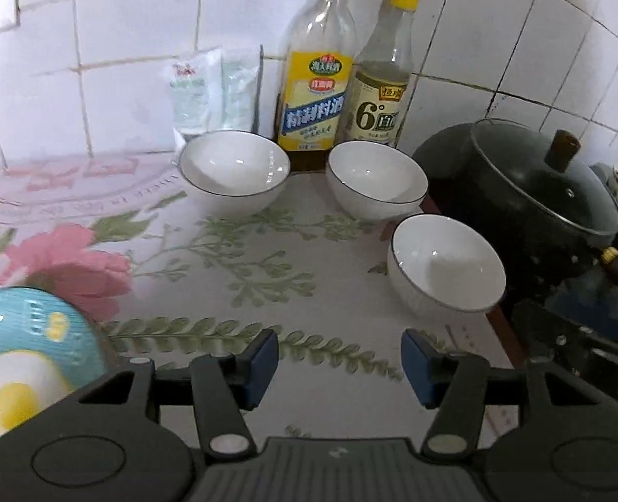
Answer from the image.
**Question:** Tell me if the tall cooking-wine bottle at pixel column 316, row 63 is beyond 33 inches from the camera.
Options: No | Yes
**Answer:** No

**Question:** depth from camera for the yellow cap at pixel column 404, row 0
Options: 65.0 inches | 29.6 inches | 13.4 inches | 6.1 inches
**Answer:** 13.4 inches

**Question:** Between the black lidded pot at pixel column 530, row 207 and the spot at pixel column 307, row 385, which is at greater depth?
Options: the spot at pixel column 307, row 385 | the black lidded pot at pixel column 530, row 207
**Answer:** the black lidded pot at pixel column 530, row 207

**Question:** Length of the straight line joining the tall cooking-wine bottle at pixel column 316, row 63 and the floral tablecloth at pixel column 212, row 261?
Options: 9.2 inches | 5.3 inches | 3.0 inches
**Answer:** 9.2 inches

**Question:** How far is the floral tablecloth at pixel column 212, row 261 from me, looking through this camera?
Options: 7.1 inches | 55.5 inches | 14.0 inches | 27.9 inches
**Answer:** 14.0 inches

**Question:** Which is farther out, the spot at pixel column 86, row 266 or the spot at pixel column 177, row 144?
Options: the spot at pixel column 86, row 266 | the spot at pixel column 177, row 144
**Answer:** the spot at pixel column 177, row 144

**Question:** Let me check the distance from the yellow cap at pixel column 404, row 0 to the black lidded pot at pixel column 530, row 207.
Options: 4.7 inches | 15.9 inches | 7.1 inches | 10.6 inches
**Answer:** 10.6 inches

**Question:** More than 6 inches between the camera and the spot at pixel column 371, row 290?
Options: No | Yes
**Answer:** Yes

